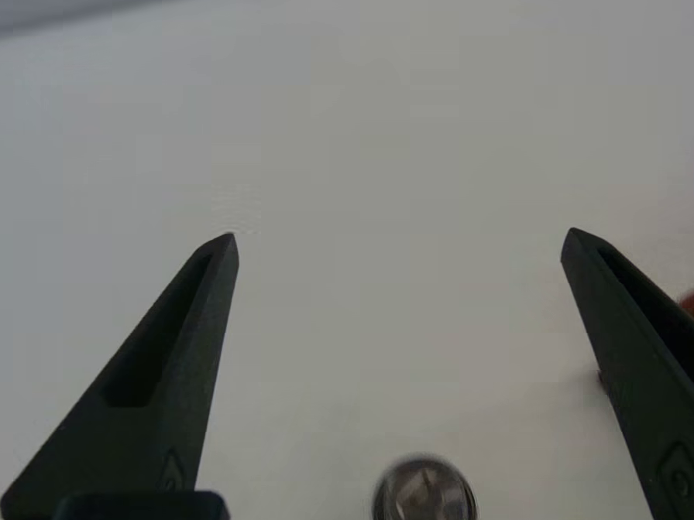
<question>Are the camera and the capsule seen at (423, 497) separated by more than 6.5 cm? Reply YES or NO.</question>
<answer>YES</answer>
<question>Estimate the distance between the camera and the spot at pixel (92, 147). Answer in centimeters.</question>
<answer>From the viewpoint of this photo, the spot at pixel (92, 147) is 31 cm away.</answer>
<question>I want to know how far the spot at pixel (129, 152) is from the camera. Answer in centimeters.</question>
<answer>In camera coordinates, the spot at pixel (129, 152) has a depth of 30 cm.</answer>
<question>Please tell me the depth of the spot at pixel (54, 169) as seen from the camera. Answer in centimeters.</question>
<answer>The distance from the camera to the spot at pixel (54, 169) is 30 cm.</answer>
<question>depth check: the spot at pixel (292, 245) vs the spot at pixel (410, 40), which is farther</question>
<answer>Of the spot at pixel (292, 245) and the spot at pixel (410, 40), the one with the larger depth is the spot at pixel (410, 40).</answer>
